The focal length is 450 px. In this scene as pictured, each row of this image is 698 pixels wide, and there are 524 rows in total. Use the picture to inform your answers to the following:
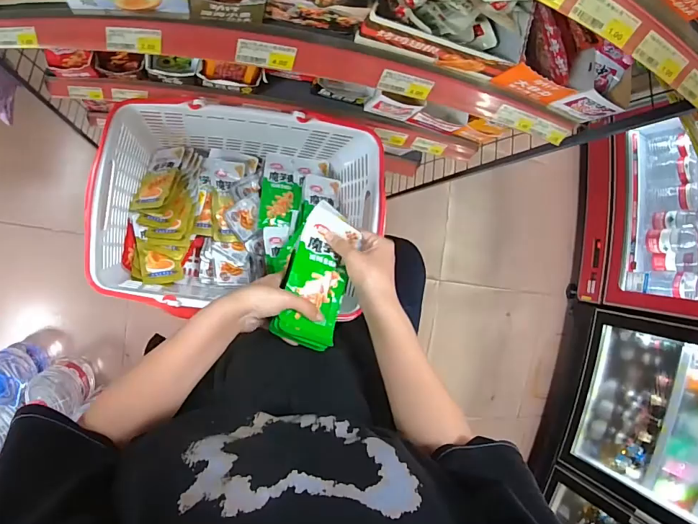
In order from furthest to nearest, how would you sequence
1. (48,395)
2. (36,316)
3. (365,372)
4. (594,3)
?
(36,316) > (48,395) > (365,372) > (594,3)

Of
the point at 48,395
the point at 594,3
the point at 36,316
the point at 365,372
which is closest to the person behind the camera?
the point at 594,3

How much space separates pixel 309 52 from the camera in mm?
593

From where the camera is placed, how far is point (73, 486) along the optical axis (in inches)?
8.72

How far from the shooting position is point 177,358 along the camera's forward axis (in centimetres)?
38.9

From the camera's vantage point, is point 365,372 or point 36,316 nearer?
point 365,372

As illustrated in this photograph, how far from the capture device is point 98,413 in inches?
12.90

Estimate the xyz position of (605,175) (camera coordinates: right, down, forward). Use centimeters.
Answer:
(108.2, -33.6, 158.9)

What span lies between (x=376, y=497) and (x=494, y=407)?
5.296 feet

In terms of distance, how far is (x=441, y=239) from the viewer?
5.078 feet

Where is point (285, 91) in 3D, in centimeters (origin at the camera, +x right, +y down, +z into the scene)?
(-9.3, -26.9, 65.9)

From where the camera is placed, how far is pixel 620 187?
154.9 centimetres

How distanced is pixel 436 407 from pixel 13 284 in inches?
53.65

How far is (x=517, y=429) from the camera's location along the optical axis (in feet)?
5.642

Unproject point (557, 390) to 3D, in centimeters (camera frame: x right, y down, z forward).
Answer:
(91.9, 53.5, 170.2)

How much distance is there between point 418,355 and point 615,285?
1.493 metres

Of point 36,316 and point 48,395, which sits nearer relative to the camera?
point 48,395

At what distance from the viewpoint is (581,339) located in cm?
162.5

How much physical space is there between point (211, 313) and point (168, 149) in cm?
49.1

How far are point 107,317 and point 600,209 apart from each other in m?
1.888

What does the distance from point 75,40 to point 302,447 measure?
0.463 m

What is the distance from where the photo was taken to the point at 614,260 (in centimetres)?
156.3
